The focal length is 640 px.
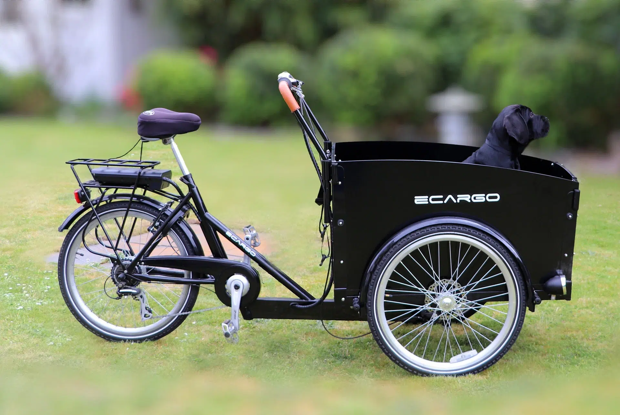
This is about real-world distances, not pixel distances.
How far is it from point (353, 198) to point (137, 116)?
38.2 ft

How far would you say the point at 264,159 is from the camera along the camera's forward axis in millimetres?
9516

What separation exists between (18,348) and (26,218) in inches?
77.1

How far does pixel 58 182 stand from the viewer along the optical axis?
6016 mm

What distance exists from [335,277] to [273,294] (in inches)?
41.9

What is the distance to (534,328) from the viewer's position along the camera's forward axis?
3725 millimetres

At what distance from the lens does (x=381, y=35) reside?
1126 cm

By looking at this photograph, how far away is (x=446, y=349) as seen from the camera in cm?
347

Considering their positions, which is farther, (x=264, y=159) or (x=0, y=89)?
(x=0, y=89)

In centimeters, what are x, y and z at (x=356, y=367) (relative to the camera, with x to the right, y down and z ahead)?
(24, 82, 327)

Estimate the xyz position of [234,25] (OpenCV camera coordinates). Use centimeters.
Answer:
(-173, -418, 1466)

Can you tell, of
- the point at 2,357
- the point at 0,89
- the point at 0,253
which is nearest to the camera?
the point at 2,357

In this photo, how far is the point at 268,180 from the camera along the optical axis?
793 cm

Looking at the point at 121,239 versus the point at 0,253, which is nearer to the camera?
the point at 121,239

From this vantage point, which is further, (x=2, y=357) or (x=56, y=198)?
(x=56, y=198)

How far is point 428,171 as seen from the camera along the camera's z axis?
3.01m

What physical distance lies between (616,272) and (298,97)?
2.65 meters

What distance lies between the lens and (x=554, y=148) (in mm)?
9273

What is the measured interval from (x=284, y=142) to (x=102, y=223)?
26.2 feet

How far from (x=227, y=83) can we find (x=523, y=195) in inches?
417

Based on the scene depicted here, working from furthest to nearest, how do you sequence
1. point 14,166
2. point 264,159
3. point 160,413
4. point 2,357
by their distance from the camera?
1. point 264,159
2. point 14,166
3. point 2,357
4. point 160,413

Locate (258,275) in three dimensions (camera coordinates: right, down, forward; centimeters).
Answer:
(-26, 35, 329)

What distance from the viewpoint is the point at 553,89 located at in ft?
28.8
